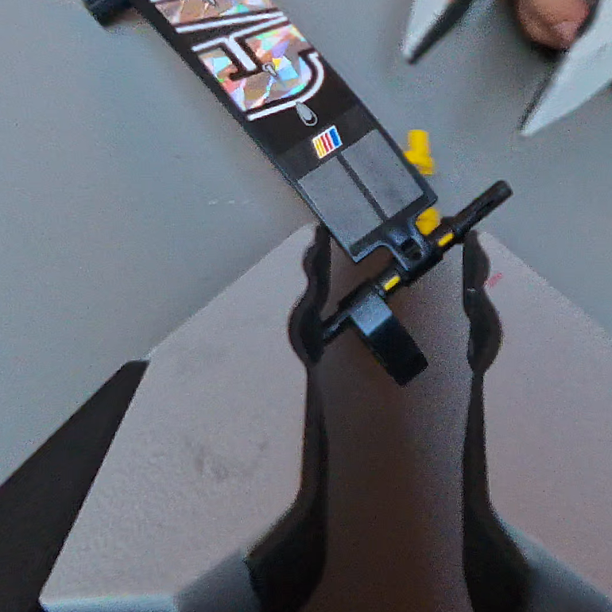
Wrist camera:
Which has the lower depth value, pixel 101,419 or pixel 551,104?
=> pixel 101,419
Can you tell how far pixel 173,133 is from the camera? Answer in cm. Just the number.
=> 16.7
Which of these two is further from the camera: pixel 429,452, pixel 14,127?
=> pixel 429,452
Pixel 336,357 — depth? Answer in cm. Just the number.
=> 17.3
